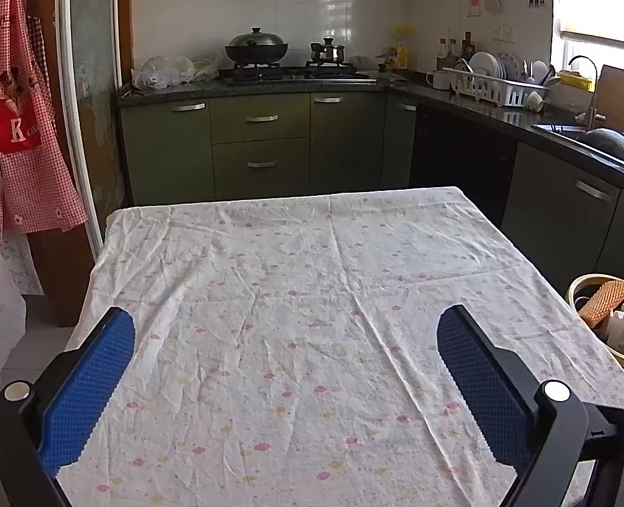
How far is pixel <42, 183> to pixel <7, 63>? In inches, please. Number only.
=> 14.7
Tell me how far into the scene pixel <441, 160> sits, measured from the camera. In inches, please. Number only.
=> 55.7
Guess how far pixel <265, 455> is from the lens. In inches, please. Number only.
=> 10.3
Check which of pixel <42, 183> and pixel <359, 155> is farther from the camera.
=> pixel <359, 155>
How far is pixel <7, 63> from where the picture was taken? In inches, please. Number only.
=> 26.4
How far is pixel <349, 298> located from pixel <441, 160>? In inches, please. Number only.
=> 46.1
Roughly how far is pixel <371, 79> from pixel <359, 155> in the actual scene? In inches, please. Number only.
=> 15.6
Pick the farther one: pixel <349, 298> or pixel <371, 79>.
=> pixel <371, 79>
